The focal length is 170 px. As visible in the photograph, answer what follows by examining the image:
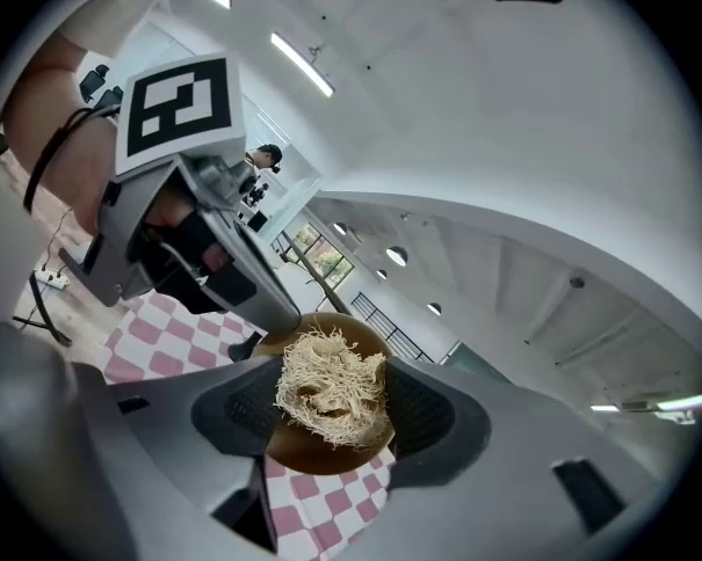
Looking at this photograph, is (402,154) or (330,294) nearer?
(330,294)

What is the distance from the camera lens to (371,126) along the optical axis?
261.4 cm

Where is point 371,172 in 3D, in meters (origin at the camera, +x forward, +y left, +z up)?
(2.424, -0.338, 1.661)

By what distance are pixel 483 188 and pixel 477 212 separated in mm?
238

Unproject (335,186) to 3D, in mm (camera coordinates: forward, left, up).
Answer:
(2991, 265, 1753)

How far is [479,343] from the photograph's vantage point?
16.683 feet

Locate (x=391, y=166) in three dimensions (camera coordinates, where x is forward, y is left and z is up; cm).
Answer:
(215.0, -58.3, 158.0)

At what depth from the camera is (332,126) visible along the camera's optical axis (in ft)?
9.143

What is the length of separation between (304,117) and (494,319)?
7.680 metres

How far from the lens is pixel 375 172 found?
2.346 metres

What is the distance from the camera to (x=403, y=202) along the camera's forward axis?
1705 millimetres

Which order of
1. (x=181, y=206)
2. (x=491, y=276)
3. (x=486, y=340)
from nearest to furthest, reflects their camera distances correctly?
(x=181, y=206) < (x=491, y=276) < (x=486, y=340)

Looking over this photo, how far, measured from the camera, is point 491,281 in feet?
12.898

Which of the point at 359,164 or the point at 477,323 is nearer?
the point at 359,164

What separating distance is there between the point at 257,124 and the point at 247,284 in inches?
155.78

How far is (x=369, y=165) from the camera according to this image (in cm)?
267.0

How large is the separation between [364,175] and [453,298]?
18.870ft

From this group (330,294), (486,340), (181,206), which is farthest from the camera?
(486,340)

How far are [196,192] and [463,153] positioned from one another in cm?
221.8

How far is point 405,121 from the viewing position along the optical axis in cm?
213.1

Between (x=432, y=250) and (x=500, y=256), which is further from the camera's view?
(x=432, y=250)

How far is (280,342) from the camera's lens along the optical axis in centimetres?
12.4

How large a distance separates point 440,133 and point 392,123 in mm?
926
